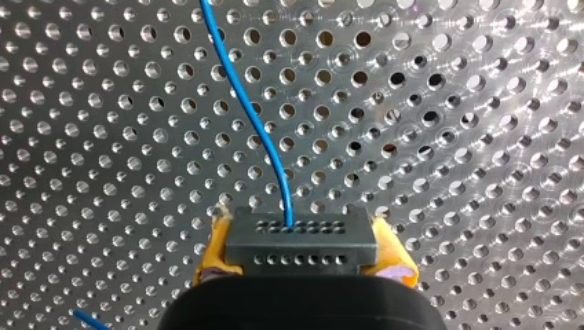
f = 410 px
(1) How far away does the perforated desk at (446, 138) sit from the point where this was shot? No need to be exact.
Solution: The depth at the perforated desk at (446, 138) is 9 in.
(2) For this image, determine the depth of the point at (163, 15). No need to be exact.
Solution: The camera is separated from the point at (163, 15) by 9 in.
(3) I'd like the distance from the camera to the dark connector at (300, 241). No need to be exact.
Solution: From the look of it, the dark connector at (300, 241) is 4 in from the camera.
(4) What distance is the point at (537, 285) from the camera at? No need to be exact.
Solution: The distance between the lens and the point at (537, 285) is 10 in.
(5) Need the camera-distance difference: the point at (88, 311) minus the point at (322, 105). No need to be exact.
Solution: Subtracting the depth of the point at (322, 105) from that of the point at (88, 311) gives 4 in.
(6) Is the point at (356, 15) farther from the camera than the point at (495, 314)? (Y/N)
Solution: N
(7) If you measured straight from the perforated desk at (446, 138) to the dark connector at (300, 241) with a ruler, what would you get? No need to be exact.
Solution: The vector from the perforated desk at (446, 138) to the dark connector at (300, 241) has a length of 6 in.
